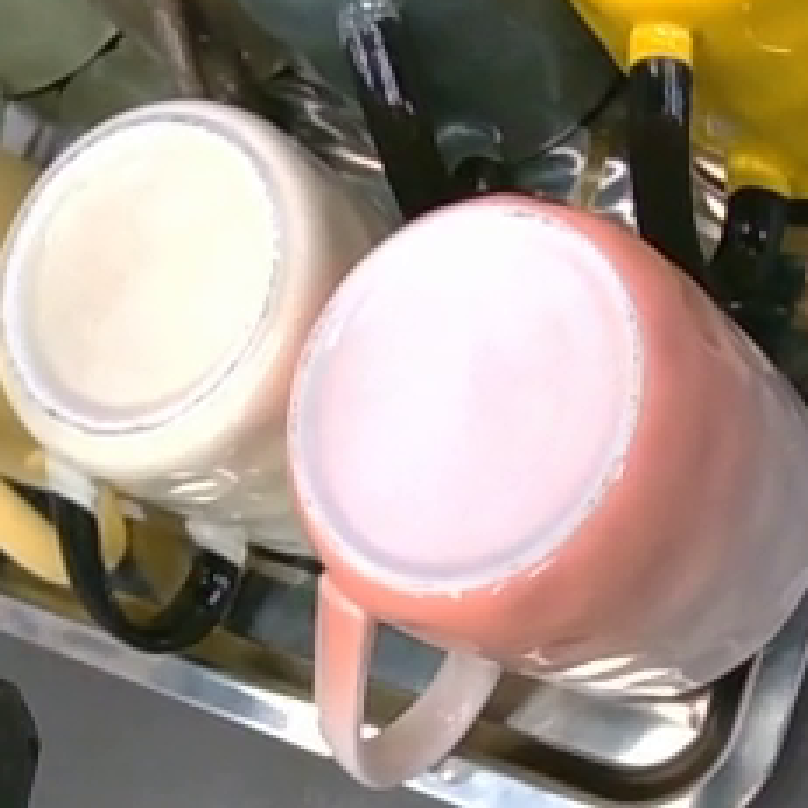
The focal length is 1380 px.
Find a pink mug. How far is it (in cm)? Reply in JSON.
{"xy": [557, 477], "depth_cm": 23.0}
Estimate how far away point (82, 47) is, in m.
0.405
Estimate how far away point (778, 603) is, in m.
0.288
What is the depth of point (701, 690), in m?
0.312
